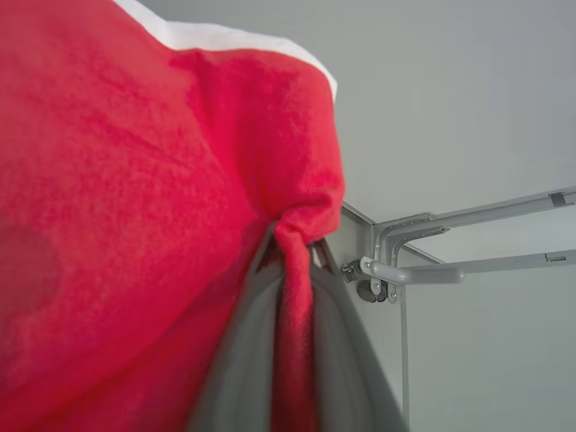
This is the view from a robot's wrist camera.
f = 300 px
Q: Do you think the surface at (368, 219) or the surface at (430, 72) is closer to the camera?
A. the surface at (368, 219) B. the surface at (430, 72)
A: B
Q: Camera-to-surface at (400, 201) range?
A. 292.0 centimeters B. 72.7 centimeters C. 145.7 centimeters D. 585.4 centimeters
A: B
Q: what is distance of the surface at (432, 156) to the camera
A. 119.8 centimeters B. 56.1 centimeters C. 26.3 centimeters D. 12.3 centimeters
A: B
Q: Is the surface at (401, 107) less than 86 centimeters away from where the picture was taken?
A. No B. Yes
A: B
Q: In this image, is the surface at (351, 57) over 60 centimeters away from the camera?
A. Yes B. No
A: B
